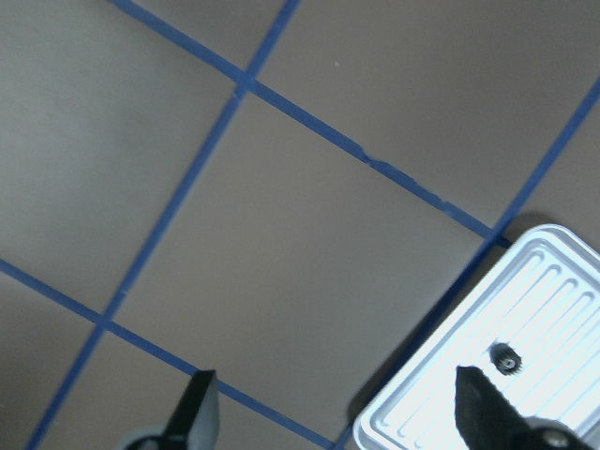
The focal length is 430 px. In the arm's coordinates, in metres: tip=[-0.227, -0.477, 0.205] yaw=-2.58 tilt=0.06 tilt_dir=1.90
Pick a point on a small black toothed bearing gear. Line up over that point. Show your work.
Small black toothed bearing gear: pixel (504, 358)
Going straight down, the gripper lands at: (320, 258)
Gap right in the image: about 0.156 m
Gap up in the image: about -0.086 m
Image right, in the arm's axes = (cos(yaw), sin(yaw)) = (cos(-2.58), sin(-2.58)) = (-0.846, -0.533)
Image up, in the arm's axes = (-sin(yaw), cos(yaw)) = (0.533, -0.846)
Move = gap right * image right + gap up * image up = 0.156 * (-0.846, -0.533) + (-0.086) * (0.533, -0.846) = (-0.178, -0.010) m
Goal = tip + move = (-0.227, -0.477) + (-0.178, -0.010) = (-0.405, -0.487) m
Distance to move = sqrt((-0.178)^2 + (-0.010)^2) = 0.178 m
Lined up before moving (within 0.02 m)? 0.178 >= 0.02, so no
